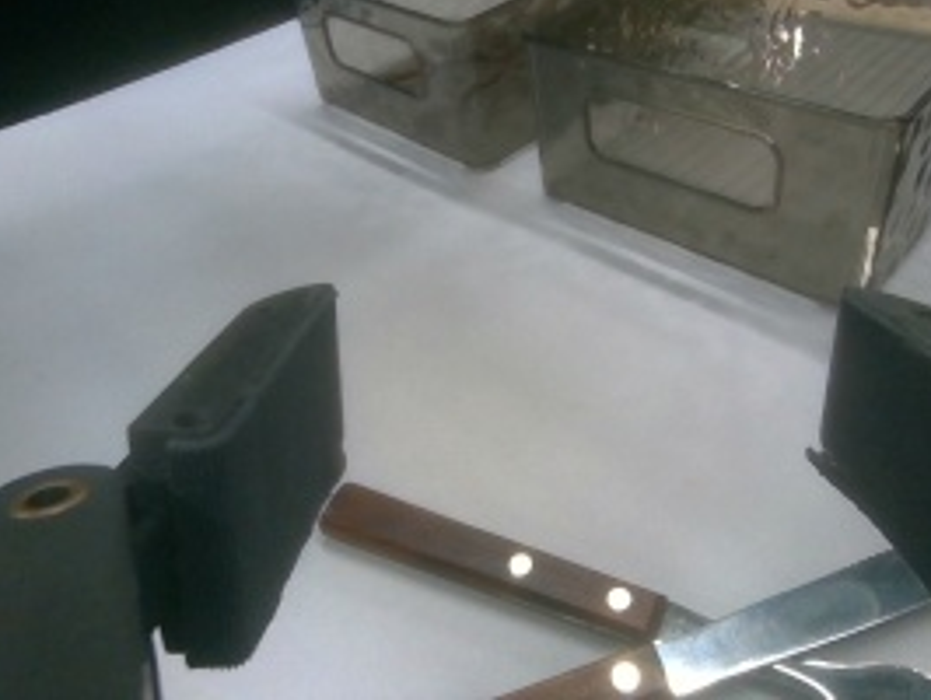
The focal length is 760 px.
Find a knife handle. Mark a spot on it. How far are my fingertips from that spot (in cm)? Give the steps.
Where the fingertips would meet: at (573, 324), depth ≈ 11.2 cm
Knife handle: at (372, 519), depth ≈ 21.4 cm
Forward = object depth - fingertip depth = 21.4 - 11.2 = 10.2 cm
Right of the fingertips ≈ -4.8 cm
Down from the fingertips ≈ 6.1 cm
Straight-line distance = √(forward² + right² + down²) = √(10.2² + (-4.8)² + 6.1²) = 12.8 cm
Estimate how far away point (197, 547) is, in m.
0.066
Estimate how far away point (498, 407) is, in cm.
25.6
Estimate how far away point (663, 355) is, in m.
0.266
